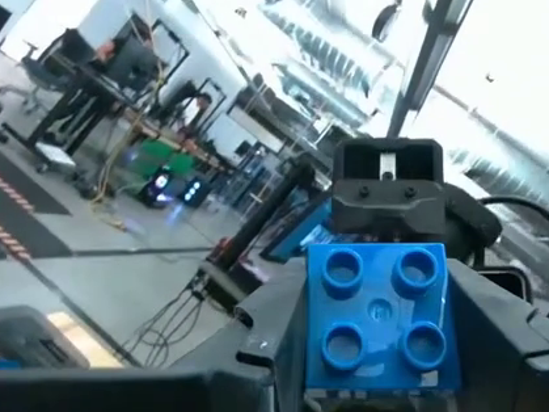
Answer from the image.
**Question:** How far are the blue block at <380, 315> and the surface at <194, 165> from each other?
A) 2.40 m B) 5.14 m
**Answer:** B

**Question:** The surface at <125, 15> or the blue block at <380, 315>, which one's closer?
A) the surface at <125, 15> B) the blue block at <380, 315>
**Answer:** B

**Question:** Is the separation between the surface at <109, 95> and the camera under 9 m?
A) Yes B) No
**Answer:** A

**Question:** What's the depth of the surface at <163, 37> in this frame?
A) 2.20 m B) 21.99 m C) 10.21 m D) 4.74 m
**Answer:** D

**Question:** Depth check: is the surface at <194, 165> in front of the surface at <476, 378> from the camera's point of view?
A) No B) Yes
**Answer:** A

